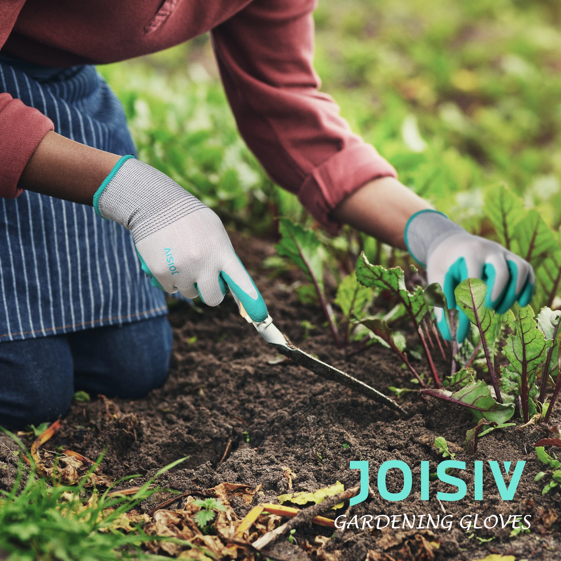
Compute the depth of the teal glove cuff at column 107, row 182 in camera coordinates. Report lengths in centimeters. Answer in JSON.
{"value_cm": 97.0}
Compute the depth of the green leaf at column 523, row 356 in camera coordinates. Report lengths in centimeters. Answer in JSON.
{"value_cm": 94.0}
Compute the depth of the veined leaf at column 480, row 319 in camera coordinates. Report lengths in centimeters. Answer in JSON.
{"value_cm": 98.0}
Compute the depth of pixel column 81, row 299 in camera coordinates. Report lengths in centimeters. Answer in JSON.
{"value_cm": 116.1}
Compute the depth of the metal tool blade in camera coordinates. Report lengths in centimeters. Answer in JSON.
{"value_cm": 99.5}
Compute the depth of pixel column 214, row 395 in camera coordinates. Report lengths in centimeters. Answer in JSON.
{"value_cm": 113.4}
